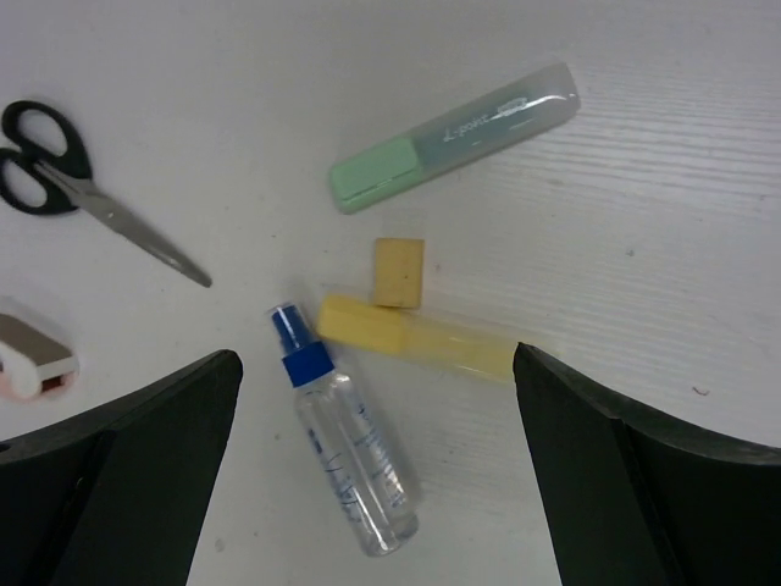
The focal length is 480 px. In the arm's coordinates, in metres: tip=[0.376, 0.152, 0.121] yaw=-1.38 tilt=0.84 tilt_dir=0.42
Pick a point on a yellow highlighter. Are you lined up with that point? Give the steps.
Yellow highlighter: pixel (415, 340)
Going straight down, the gripper lands at: (424, 326)
Error right in the picture ≈ -0.004 m
Error up in the picture ≈ -0.006 m
Picture right, in the arm's axes = (cos(yaw), sin(yaw)) = (cos(-1.38), sin(-1.38)) = (0.190, -0.982)
Picture up, in the arm's axes = (-sin(yaw), cos(yaw)) = (0.982, 0.190)
Move = error right · picture right + error up · picture up = -0.004 · (0.190, -0.982) + (-0.006) · (0.982, 0.190) = (-0.007, 0.003) m
New position = tip + move = (0.376, 0.152) + (-0.007, 0.003) = (0.369, 0.155) m
Length of the move = √((-0.007)² + 0.003²) = 0.008 m
Lined up (within 0.02 m)? 0.008 < 0.02, so yes
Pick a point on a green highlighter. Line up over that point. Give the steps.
Green highlighter: pixel (452, 137)
Going straight down, the gripper lands at: (424, 326)
Error right in the picture ≈ 0.015 m
Error up in the picture ≈ 0.086 m
Picture right, in the arm's axes = (cos(yaw), sin(yaw)) = (cos(-1.38), sin(-1.38)) = (0.190, -0.982)
Picture up, in the arm's axes = (-sin(yaw), cos(yaw)) = (0.982, 0.190)
Move = error right · picture right + error up · picture up = 0.015 · (0.190, -0.982) + 0.086 · (0.982, 0.190) = (0.087, 0.002) m
New position = tip + move = (0.376, 0.152) + (0.087, 0.002) = (0.463, 0.154) m
Length of the move = √(0.087² + 0.002²) = 0.087 m
Lined up to begin with (within 0.02 m)? 0.087 ≥ 0.02, so no
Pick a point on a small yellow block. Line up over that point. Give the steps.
Small yellow block: pixel (398, 271)
Going straight down, the gripper lands at: (424, 326)
Error right in the picture ≈ -0.011 m
Error up in the picture ≈ 0.026 m
Picture right, in the arm's axes = (cos(yaw), sin(yaw)) = (cos(-1.38), sin(-1.38)) = (0.190, -0.982)
Picture up, in the arm's axes = (-sin(yaw), cos(yaw)) = (0.982, 0.190)
Move = error right · picture right + error up · picture up = -0.011 · (0.190, -0.982) + 0.026 · (0.982, 0.190) = (0.023, 0.016) m
New position = tip + move = (0.376, 0.152) + (0.023, 0.016) = (0.399, 0.168) m
Length of the move = √(0.023² + 0.016²) = 0.028 m
Lined up to begin with (within 0.02 m)? 0.028 ≥ 0.02, so no
